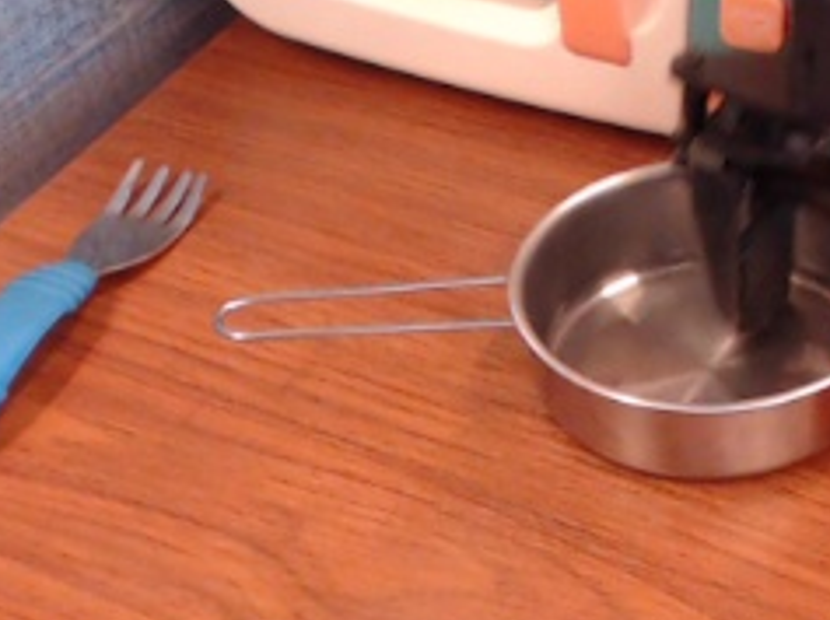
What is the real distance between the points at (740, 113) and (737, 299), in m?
0.046
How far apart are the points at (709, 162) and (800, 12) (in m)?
0.049
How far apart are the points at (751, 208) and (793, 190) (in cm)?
1.2
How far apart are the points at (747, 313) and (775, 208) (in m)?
0.027
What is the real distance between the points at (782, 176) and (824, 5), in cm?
5.3
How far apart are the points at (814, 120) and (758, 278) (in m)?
0.058
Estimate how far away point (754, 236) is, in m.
0.524
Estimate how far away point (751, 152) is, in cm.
51.0
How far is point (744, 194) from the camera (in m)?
0.511
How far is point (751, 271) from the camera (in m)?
0.529
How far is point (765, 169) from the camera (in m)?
0.511
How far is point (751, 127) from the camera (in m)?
0.511
